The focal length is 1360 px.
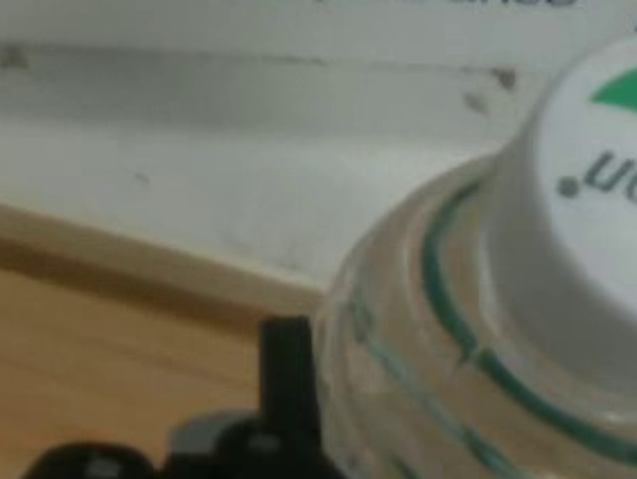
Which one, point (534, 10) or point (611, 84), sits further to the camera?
point (534, 10)

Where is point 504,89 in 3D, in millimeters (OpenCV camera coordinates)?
(49, -40, 359)

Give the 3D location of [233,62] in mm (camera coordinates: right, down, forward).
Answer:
(-22, -47, 359)

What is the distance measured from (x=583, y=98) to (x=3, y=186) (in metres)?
0.24

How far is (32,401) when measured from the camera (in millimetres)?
317

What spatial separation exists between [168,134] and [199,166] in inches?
0.48

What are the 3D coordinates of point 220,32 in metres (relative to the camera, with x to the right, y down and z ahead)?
(-0.025, -0.053, 0.349)

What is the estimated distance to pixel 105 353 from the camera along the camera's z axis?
32.2cm

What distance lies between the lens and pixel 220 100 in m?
0.35

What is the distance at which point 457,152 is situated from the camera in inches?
13.81

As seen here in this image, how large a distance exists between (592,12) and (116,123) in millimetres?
123

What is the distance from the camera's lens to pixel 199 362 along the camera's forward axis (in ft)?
1.06

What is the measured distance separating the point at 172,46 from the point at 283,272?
0.237ft

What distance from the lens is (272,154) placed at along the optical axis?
1.145 feet

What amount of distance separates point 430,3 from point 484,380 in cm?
20.8

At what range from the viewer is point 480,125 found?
1.165 ft

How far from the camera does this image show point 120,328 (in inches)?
12.78

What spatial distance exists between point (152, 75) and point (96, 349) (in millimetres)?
77

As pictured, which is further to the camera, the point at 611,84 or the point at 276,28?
the point at 276,28

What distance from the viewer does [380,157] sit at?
1.149 ft
